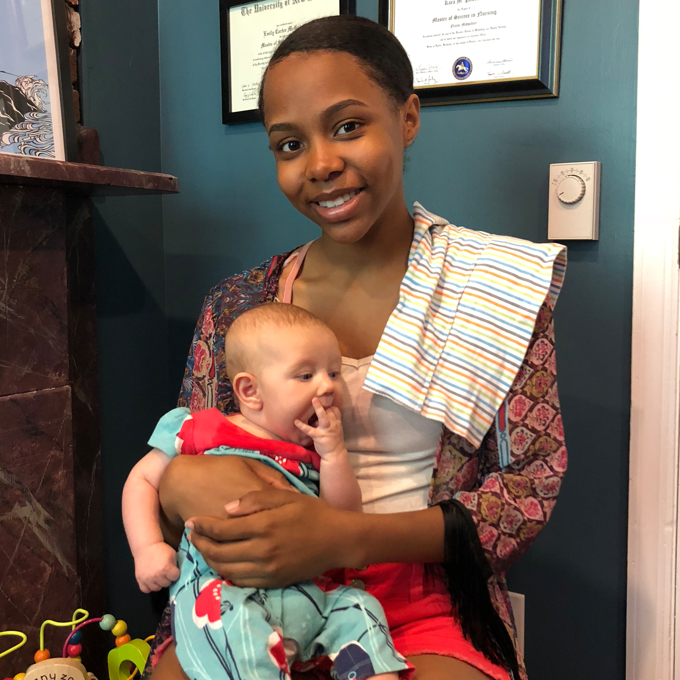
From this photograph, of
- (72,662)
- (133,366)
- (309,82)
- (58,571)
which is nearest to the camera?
(309,82)

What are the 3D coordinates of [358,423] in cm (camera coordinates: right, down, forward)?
(3, 14, 107)

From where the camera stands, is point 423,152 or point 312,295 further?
point 423,152

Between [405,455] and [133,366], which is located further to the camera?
[133,366]

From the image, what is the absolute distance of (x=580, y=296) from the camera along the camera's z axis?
1.33 meters

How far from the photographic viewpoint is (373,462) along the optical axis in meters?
1.08

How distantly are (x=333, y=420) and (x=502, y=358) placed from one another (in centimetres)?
29

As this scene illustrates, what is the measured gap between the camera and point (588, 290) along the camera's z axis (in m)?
1.32

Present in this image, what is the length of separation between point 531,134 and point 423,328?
1.98ft

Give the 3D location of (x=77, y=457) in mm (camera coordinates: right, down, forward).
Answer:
(-643, 287, 1527)

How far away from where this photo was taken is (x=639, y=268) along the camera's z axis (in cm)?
126

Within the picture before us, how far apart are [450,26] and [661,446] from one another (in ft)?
3.30

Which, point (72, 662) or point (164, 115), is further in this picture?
point (164, 115)

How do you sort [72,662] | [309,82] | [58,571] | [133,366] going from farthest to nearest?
[133,366]
[58,571]
[72,662]
[309,82]

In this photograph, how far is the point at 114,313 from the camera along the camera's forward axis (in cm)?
173

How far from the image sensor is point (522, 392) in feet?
3.29

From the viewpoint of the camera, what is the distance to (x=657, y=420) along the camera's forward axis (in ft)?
4.14

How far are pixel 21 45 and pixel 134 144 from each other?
51cm

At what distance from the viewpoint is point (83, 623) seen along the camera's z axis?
1289 mm

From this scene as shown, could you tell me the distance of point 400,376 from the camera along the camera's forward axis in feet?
3.26

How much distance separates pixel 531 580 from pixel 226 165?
134cm

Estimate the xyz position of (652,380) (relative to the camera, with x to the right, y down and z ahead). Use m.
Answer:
(0.63, 0.08, 1.26)

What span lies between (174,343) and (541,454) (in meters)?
1.25
